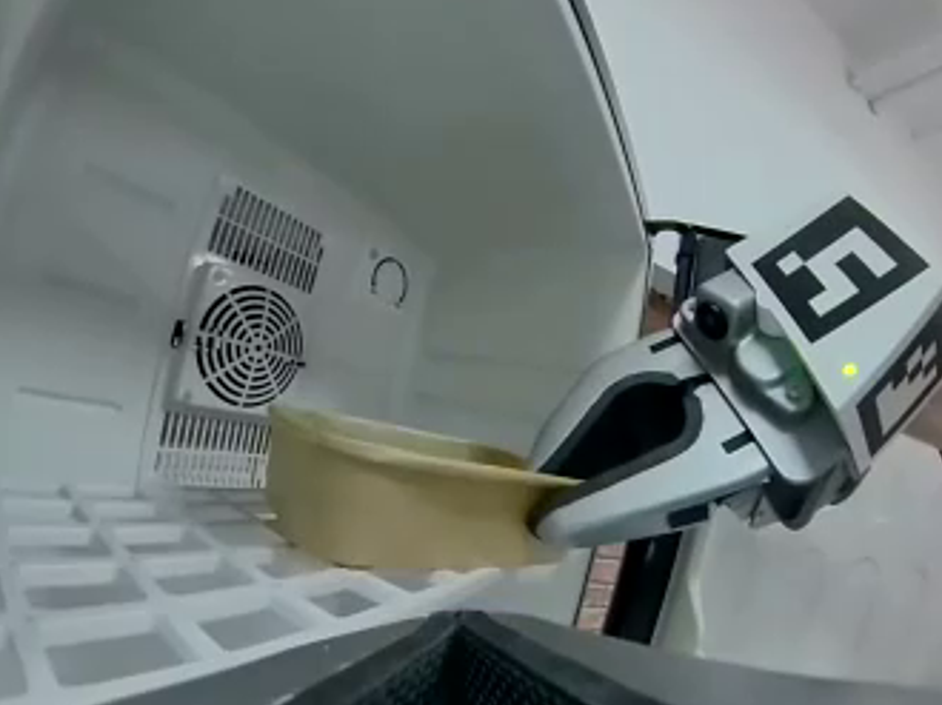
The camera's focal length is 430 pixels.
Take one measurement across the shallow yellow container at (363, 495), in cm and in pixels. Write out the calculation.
Physical span ~ 10.9 cm
Opposite edges: (270, 476), (525, 526)
Apparent span = sqrt((525 - 270)**2 + (526 - 476)**2) = 260 px
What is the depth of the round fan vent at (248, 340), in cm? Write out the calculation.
Physical span ~ 8.0 cm
Opposite edges: (248, 286), (248, 406)
Apparent span = 406 - 286 = 120 px
Distance from the camera = focal length * physical span / apparent span = 430 * 8.0 / 120 = 28.7 cm
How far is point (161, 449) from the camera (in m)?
0.233
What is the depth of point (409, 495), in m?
0.154
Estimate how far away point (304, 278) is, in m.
0.303
